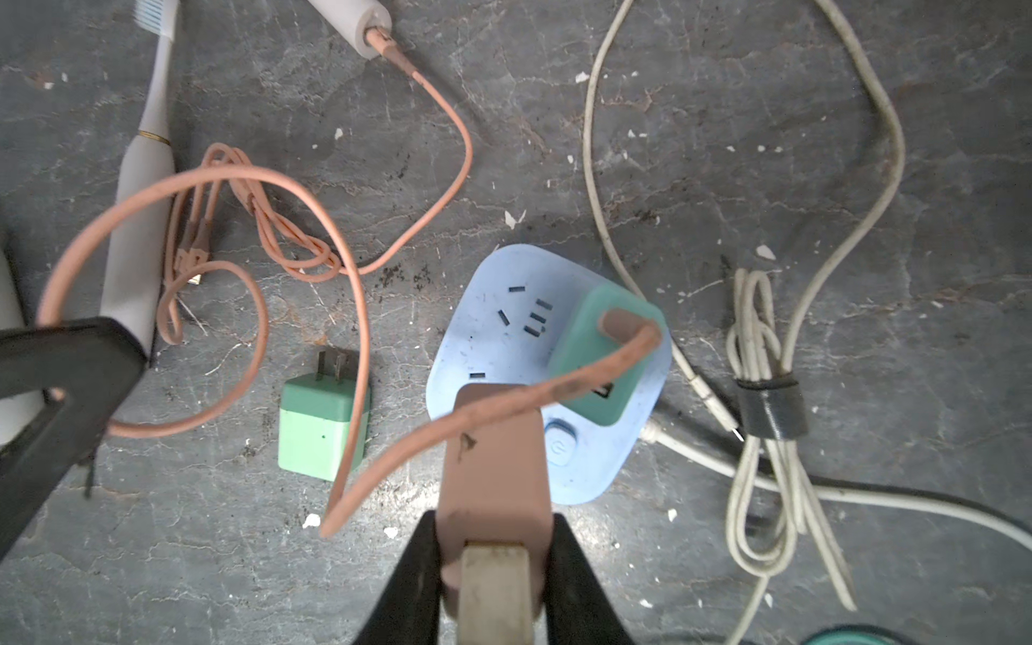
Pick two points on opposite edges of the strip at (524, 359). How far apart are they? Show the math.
Physical size ~ 9.6 cm
Endpoints: (451, 320), (644, 425)
Size in pixels = sqrt((644 - 451)**2 + (425 - 320)**2) = 220 px
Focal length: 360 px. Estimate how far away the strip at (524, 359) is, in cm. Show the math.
Distance = focal length * physical size / size in pixels = 360 * 9.6 / 220 = 15.7 cm
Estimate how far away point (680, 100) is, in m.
0.18
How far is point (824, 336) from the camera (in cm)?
17.2
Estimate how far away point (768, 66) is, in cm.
17.1
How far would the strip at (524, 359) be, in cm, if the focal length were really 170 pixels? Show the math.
Distance = focal length * physical size / size in pixels = 170 * 9.6 / 220 = 7.4 cm
